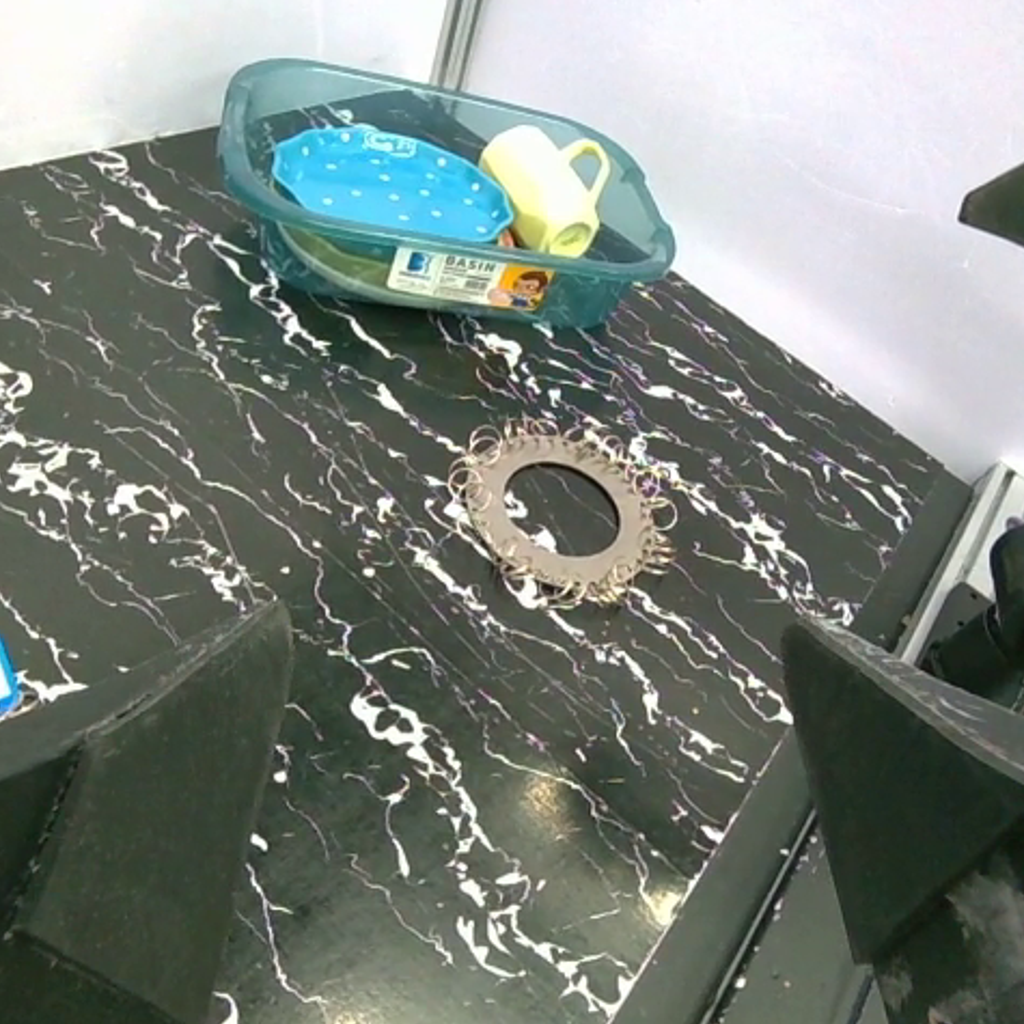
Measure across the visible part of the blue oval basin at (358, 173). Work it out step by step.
Actual size: about 19.2 cm
Edge pixels: (275, 159), (506, 200)
Size in pixels = sqrt((506 - 275)^2 + (200 - 159)^2) = 235 px
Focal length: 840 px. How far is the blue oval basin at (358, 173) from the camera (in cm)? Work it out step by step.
Depth = focal length * actual size / size in pixels = 840 * 19.2 / 235 = 68.6 cm
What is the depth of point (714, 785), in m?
0.49
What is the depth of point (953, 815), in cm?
8.6
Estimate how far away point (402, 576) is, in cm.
51.4
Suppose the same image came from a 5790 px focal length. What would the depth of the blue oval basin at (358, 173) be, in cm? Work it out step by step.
Depth = focal length * actual size / size in pixels = 5790 * 19.2 / 235 = 473.1 cm
